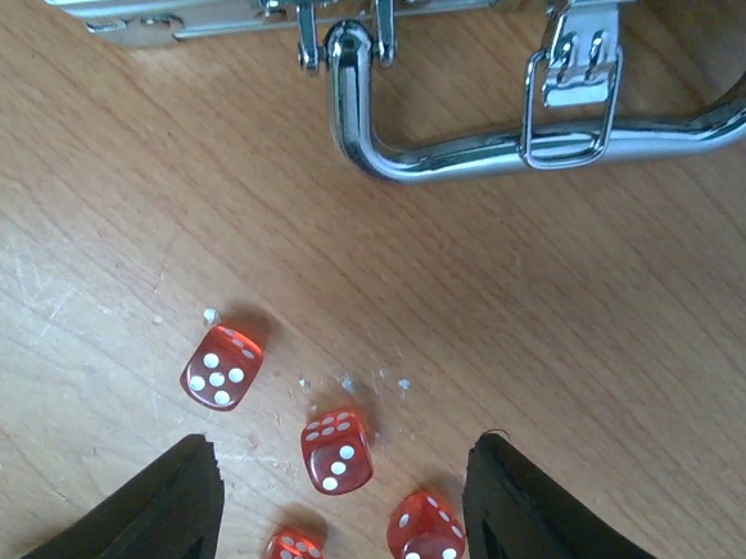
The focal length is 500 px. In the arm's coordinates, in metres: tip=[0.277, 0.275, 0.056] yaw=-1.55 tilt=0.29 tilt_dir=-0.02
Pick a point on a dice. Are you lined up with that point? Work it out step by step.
Dice: pixel (338, 451)
Where the gripper would land: (340, 381)
Error right in the image ≈ -0.001 m
Error up in the image ≈ -0.013 m
Image right, in the arm's axes = (cos(yaw), sin(yaw)) = (cos(-1.55), sin(-1.55)) = (0.021, -1.000)
Image up, in the arm's axes = (-sin(yaw), cos(yaw)) = (1.000, 0.021)
Move = error right · image right + error up · image up = -0.001 · (0.021, -1.000) + (-0.013) · (1.000, 0.021) = (-0.013, 0.001) m
Goal = tip + move = (0.277, 0.275) + (-0.013, 0.001) = (0.264, 0.276) m
Length of the move = √((-0.013)² + 0.001²) = 0.013 m
Lined up (within 0.02 m)? 0.013 < 0.02, so yes
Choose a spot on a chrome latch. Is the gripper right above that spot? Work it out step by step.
Chrome latch: pixel (573, 71)
Where the gripper would land: (340, 381)
Error right in the image ≈ 0.048 m
Error up in the image ≈ 0.075 m
Image right, in the arm's axes = (cos(yaw), sin(yaw)) = (cos(-1.55), sin(-1.55)) = (0.021, -1.000)
Image up, in the arm's axes = (-sin(yaw), cos(yaw)) = (1.000, 0.021)
Move = error right · image right + error up · image up = 0.048 · (0.021, -1.000) + 0.075 · (1.000, 0.021) = (0.076, -0.046) m
Goal = tip + move = (0.277, 0.275) + (0.076, -0.046) = (0.353, 0.229) m
Length of the move = √(0.076² + (-0.046)²) = 0.089 m
Lined up (within 0.02 m)? 0.089 ≥ 0.02, so no
